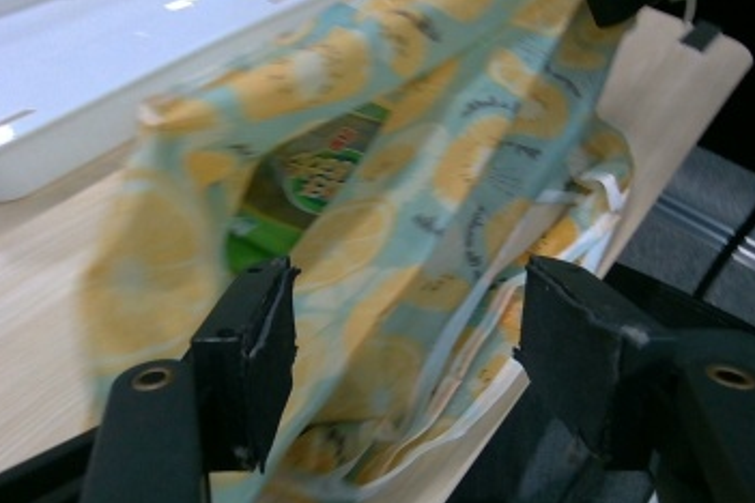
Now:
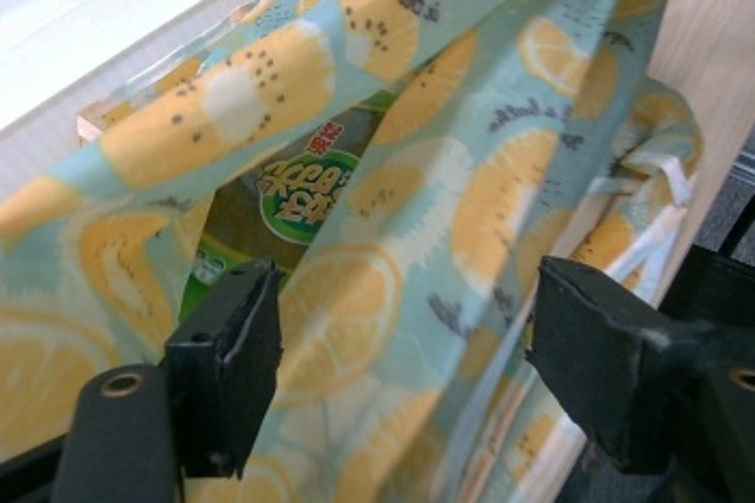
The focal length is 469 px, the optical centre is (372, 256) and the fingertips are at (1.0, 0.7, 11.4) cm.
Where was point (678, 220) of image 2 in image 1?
[613, 224]
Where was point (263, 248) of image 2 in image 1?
[287, 214]
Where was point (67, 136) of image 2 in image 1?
[129, 119]
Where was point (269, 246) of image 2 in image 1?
[292, 213]
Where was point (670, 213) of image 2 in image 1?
[606, 218]
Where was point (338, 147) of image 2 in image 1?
[350, 146]
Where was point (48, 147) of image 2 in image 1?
[112, 126]
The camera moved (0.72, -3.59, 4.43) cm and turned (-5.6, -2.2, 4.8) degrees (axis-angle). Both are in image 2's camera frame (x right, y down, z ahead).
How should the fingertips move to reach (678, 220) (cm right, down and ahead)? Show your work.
Same point in image 1: (613, 224)
Lens distortion: small
Without the rotation = (613, 224) rotated by (5.6, 2.2, -4.8) degrees = (634, 155)
Parallax in y = 155 - 220 = -65 px
Pixels from centre = 155 - 256 = -101 px
Depth = (focal length · move down - pixels from centre · move ahead) / parallax = (469 · (-3.59) - (-101) · 4.43) / (-65) = (-1683.71 - (-447.43)) / (-65) = -1236.28 / (-65) = 19.0 cm
Right of the camera ≈ 12.6 cm
Down from the camera ≈ -1.5 cm
From the fingertips = (right, down, depth) - fingertips = (12.6, -1.5, 19.0) - (1.0, 0.7, 11.4) = (11.6, -2.2, 7.6) cm
Between the fingers? no
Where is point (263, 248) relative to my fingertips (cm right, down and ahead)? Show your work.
Same point in image 1: (287, 214)
Lens distortion: small
Without the rotation = (287, 214) rotated by (5.6, 2.2, -4.8) degrees = (299, 174)
Parallax in y = 174 - 248 = -74 px
Pixels from centre = 174 - 256 = -82 px
Depth = (focal length · move down - pixels from centre · move ahead) / parallax = (469 · (-3.59) - (-82) · 4.43) / (-74) = (-1683.71 - (-363.26)) / (-74) = -1320.45 / (-74) = 17.8 cm
Right of the camera = (x - centre x) · depth / focal length = (263 - 372) · 17.8 / 469 = -4.1 cm
Down from the camera = (y - centre y) · depth / focal length = (248 - 256) · 17.8 / 469 = -0.3 cm
From the fingertips = (right, down, depth) - fingertips = (-4.1, -0.3, 17.8) - (1.0, 0.7, 11.4) = (-5.1, -1.0, 6.4) cm
Between the fingers? no
